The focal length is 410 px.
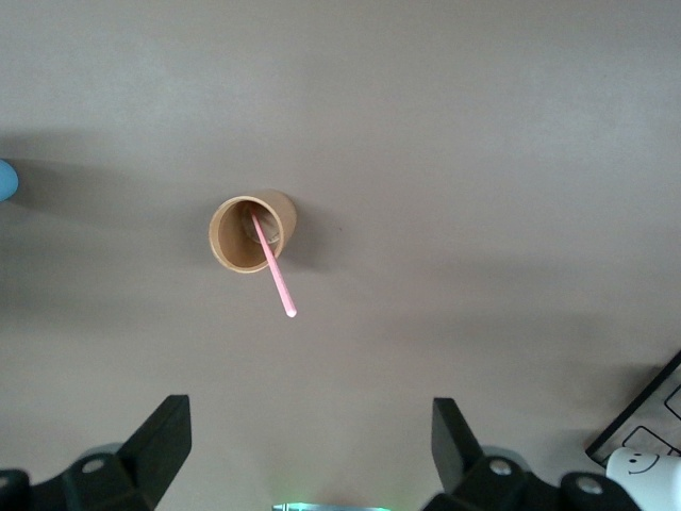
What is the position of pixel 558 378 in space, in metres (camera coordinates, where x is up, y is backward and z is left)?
(-0.179, -0.603, -0.317)

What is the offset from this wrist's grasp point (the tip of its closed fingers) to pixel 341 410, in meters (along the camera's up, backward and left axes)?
(-0.170, -0.453, -0.008)

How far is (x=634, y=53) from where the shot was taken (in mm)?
500

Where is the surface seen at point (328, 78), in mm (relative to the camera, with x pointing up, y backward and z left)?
(221, -508, 18)

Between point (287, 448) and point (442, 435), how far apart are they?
1.855 ft

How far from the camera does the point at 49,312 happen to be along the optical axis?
58.2 centimetres

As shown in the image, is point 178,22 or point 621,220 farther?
point 621,220

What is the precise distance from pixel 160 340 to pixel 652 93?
2.403 ft

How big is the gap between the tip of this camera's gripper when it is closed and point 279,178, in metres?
0.413

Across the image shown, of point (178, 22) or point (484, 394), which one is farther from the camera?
point (484, 394)

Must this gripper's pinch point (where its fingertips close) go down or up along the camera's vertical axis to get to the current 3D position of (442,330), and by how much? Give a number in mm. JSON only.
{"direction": "down", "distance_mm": 45}

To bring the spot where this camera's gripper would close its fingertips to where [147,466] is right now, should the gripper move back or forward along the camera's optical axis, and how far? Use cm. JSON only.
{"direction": "back", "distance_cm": 4.7}

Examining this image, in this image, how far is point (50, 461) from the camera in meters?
0.639

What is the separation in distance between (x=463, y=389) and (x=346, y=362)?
17.9 cm

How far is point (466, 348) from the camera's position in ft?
1.942

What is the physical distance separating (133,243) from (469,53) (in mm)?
500

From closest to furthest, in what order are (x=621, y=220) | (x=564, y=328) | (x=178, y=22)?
1. (x=178, y=22)
2. (x=621, y=220)
3. (x=564, y=328)

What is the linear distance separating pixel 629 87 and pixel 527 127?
5.20 inches

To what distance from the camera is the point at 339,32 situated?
496 millimetres

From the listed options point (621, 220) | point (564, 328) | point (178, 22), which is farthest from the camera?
point (564, 328)

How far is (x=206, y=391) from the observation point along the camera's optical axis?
610mm

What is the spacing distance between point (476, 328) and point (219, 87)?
1.541ft

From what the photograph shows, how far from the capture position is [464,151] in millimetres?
528

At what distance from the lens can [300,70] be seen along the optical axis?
0.506 metres

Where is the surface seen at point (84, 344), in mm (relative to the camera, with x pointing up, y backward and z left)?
(-127, -593, 376)

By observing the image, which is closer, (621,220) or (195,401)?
(621,220)

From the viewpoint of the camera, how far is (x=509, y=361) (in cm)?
59.6
